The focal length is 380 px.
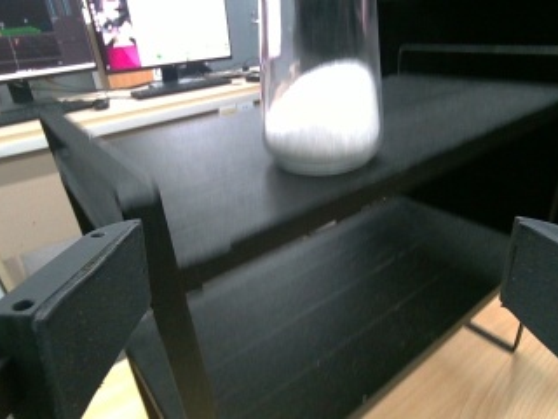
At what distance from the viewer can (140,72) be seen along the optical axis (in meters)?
1.686

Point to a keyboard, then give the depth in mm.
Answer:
[25,112], 1315 mm

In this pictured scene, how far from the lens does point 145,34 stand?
153.3 centimetres

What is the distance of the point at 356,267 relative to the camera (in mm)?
373

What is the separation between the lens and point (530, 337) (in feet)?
1.392

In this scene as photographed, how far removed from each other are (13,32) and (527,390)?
5.639ft

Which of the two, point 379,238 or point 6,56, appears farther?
point 6,56

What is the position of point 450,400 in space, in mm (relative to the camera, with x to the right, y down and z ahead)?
(166, 184, 361)

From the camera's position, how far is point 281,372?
269mm

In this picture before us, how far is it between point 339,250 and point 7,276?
1.248 meters

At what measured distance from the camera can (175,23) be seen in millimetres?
1578

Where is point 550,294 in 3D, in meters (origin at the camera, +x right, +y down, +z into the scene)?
(0.056, 0.017, 0.077)

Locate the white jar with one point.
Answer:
(319, 96)

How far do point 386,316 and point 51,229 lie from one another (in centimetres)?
127.3

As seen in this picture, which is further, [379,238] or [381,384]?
[379,238]

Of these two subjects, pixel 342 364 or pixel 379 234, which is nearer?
pixel 342 364

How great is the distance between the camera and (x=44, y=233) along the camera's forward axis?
4.114 feet

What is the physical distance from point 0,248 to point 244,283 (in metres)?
1.180

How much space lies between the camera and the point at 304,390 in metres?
0.256

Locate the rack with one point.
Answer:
[201,175]
